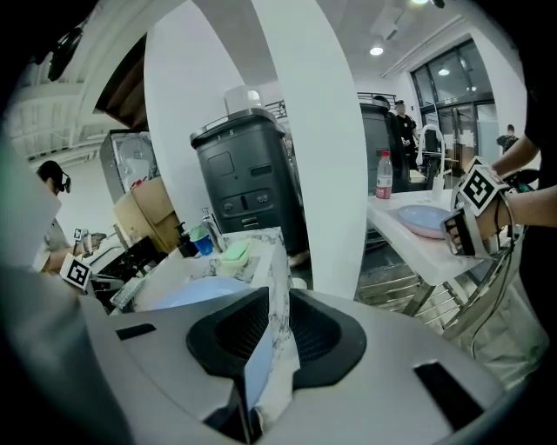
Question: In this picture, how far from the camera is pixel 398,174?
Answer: 0.765 m.

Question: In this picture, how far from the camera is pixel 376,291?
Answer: 0.671 m.

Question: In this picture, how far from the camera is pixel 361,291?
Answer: 0.699 m.

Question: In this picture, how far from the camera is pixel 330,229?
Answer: 0.430 m.

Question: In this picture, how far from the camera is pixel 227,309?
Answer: 0.066 m.

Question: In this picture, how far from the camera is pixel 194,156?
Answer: 0.856 m.

